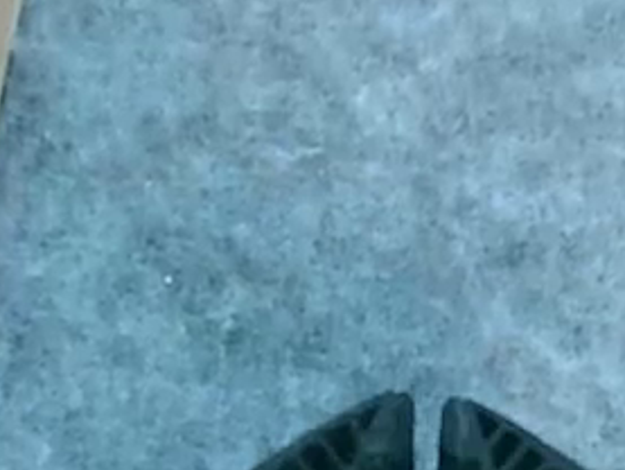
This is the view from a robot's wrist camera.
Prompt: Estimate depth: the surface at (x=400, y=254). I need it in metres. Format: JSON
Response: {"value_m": 0.141}

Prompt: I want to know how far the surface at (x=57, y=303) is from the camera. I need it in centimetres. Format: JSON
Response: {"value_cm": 15.1}

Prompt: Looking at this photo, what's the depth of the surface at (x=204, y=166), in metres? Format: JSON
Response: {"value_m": 0.149}

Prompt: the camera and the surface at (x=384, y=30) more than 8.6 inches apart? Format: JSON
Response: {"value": false}

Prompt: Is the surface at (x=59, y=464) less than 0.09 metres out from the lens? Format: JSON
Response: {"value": false}

